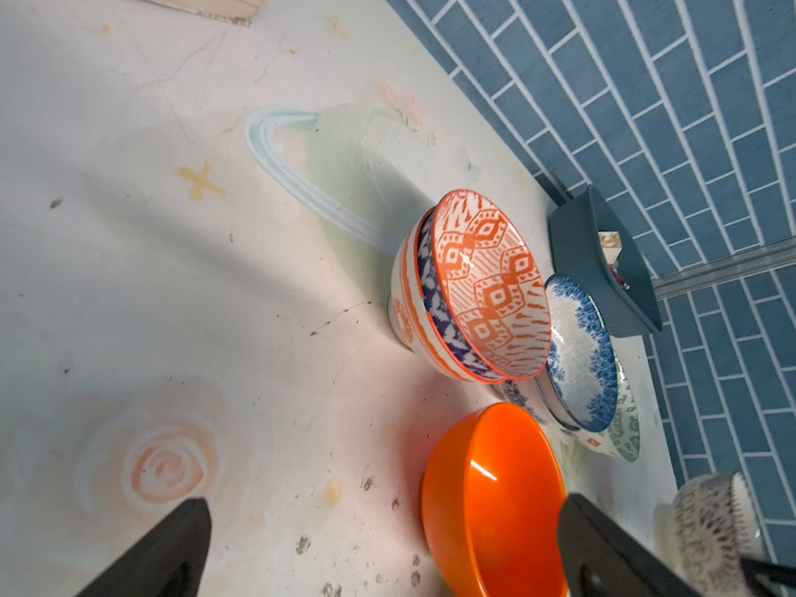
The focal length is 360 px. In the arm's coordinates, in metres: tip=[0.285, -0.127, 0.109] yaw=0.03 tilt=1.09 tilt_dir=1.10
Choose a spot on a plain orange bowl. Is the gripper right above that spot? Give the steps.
Plain orange bowl: at (492, 481)
Spot straight below the gripper: (231, 489)
Error right in the image ≈ 0.180 m
Error up in the image ≈ 0.000 m
Image right, in the arm's axes = (cos(yaw), sin(yaw)) = (cos(0.03), sin(0.03)) = (1.000, 0.030)
Image up, in the arm's axes = (-sin(yaw), cos(yaw)) = (-0.030, 1.000)
Move = error right · image right + error up · image up = 0.180 · (1.000, 0.030) + 0.000 · (-0.030, 1.000) = (0.180, 0.005) m
Goal = tip + move = (0.285, -0.127) + (0.180, 0.005) = (0.465, -0.122) m
Length of the move = √(0.180² + 0.005²) = 0.180 m
Lined up (within 0.02 m)? 0.180 ≥ 0.02, so no
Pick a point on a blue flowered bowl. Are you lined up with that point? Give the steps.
Blue flowered bowl: at (581, 358)
Spot straight below the gripper: (231, 489)
Error right in the image ≈ 0.270 m
Error up in the image ≈ 0.090 m
Image right, in the arm's axes = (cos(yaw), sin(yaw)) = (cos(0.03), sin(0.03)) = (1.000, 0.030)
Image up, in the arm's axes = (-sin(yaw), cos(yaw)) = (-0.030, 1.000)
Move = error right · image right + error up · image up = 0.270 · (1.000, 0.030) + 0.090 · (-0.030, 1.000) = (0.267, 0.098) m
Goal = tip + move = (0.285, -0.127) + (0.267, 0.098) = (0.552, -0.029) m
Length of the move = √(0.267² + 0.098²) = 0.284 m
Lined up (within 0.02 m)? 0.284 ≥ 0.02, so no
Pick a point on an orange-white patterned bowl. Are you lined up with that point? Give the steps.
Orange-white patterned bowl: at (488, 275)
Spot straight below the gripper: (231, 489)
Error right in the image ≈ 0.155 m
Error up in the image ≈ 0.133 m
Image right, in the arm's axes = (cos(yaw), sin(yaw)) = (cos(0.03), sin(0.03)) = (1.000, 0.030)
Image up, in the arm's axes = (-sin(yaw), cos(yaw)) = (-0.030, 1.000)
Move = error right · image right + error up · image up = 0.155 · (1.000, 0.030) + 0.133 · (-0.030, 1.000) = (0.151, 0.138) m
Goal = tip + move = (0.285, -0.127) + (0.151, 0.138) = (0.436, 0.011) m
Length of the move = √(0.151² + 0.138²) = 0.205 m
Lined up (within 0.02 m)? 0.205 ≥ 0.02, so no
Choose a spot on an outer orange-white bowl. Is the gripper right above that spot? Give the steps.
Outer orange-white bowl: at (413, 324)
Spot straight below the gripper: (231, 489)
Error right in the image ≈ 0.075 m
Error up in the image ≈ 0.079 m
Image right, in the arm's axes = (cos(yaw), sin(yaw)) = (cos(0.03), sin(0.03)) = (1.000, 0.030)
Image up, in the arm's axes = (-sin(yaw), cos(yaw)) = (-0.030, 1.000)
Move = error right · image right + error up · image up = 0.075 · (1.000, 0.030) + 0.079 · (-0.030, 1.000) = (0.073, 0.081) m
Goal = tip + move = (0.285, -0.127) + (0.073, 0.081) = (0.358, -0.046) m
Length of the move = √(0.073² + 0.081²) = 0.109 m
Lined up (within 0.02 m)? 0.109 ≥ 0.02, so no
